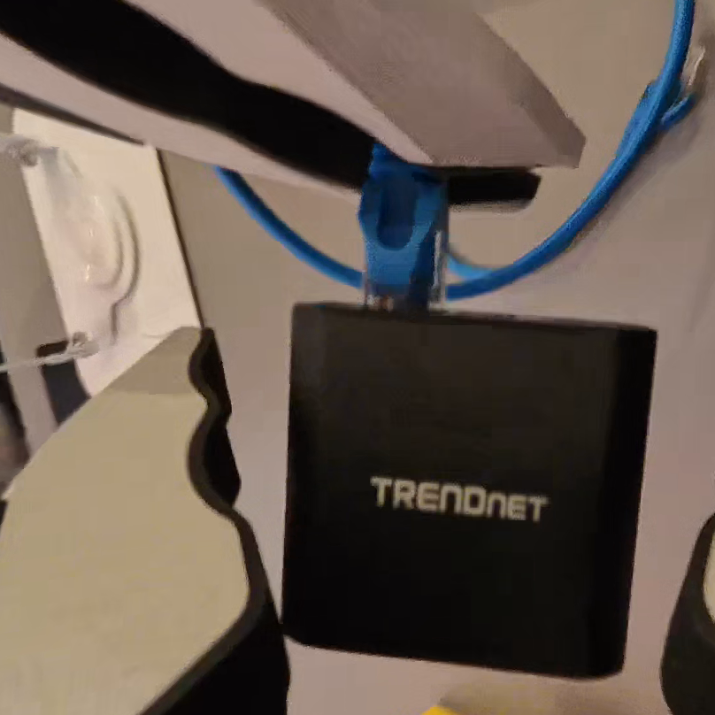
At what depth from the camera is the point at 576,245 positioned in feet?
0.920

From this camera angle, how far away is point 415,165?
0.103 m

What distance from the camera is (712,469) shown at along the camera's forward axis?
10.14 inches

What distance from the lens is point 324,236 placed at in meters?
0.381

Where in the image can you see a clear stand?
[88, 225]

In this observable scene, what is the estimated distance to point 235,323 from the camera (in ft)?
1.476

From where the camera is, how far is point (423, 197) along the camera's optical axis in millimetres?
101

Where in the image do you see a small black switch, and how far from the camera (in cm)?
(465, 491), 9.7 cm

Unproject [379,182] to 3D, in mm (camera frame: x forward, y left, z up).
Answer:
(104, -5, 25)

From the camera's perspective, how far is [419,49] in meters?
0.086

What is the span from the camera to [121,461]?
0.097m

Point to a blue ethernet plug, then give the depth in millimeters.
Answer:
[399,234], 103 millimeters

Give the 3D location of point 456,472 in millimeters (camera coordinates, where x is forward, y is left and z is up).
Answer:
(97, -15, -16)
